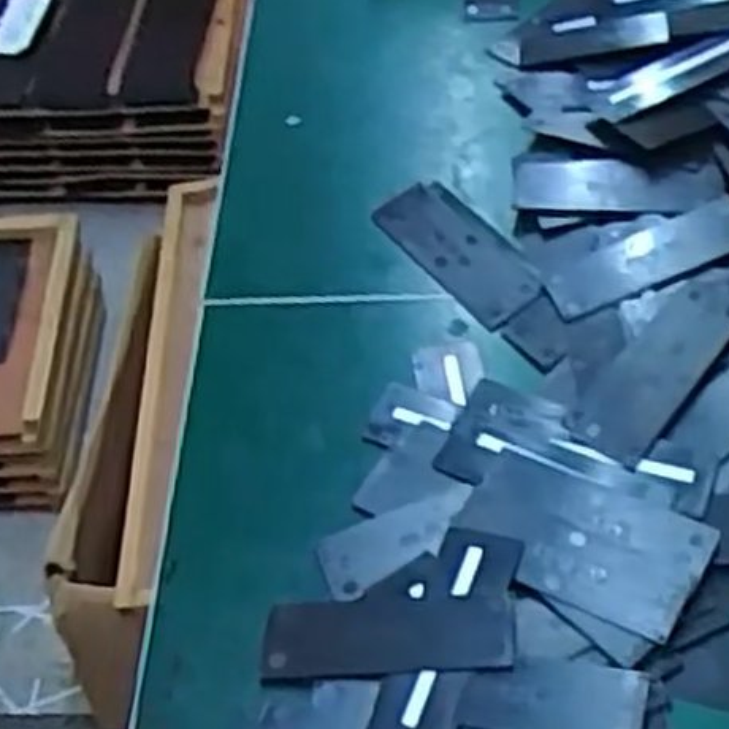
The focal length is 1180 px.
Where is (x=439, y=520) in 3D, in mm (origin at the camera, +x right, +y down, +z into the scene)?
(30, 61, 462)

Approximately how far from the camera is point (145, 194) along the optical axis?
162.0 centimetres

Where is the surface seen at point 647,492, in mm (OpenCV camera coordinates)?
(110, 49, 449)

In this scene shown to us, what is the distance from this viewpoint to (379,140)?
2.028 feet

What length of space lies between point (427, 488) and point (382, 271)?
0.127 metres

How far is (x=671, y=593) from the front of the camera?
418 millimetres

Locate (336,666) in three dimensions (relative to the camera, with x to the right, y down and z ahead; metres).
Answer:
(-0.010, 0.109, 0.424)

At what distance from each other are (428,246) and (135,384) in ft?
2.287

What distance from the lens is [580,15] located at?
2.142 feet

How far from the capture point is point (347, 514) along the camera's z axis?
47.1cm

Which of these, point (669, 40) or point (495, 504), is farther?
point (669, 40)

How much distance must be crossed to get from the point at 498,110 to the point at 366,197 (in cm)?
8.6

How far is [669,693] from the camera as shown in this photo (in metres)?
0.409

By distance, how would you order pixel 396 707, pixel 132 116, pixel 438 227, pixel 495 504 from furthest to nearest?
pixel 132 116 > pixel 438 227 > pixel 495 504 > pixel 396 707

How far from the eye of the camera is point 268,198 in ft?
1.974

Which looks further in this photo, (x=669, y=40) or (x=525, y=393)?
(x=669, y=40)

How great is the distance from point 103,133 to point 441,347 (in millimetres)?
1133

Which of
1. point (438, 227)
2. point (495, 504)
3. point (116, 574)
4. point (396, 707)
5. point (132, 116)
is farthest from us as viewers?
point (132, 116)

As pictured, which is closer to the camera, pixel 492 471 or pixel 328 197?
pixel 492 471

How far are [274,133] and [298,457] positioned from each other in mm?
205

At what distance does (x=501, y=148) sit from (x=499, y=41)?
0.084m

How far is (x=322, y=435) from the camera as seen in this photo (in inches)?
19.63

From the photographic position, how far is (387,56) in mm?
670
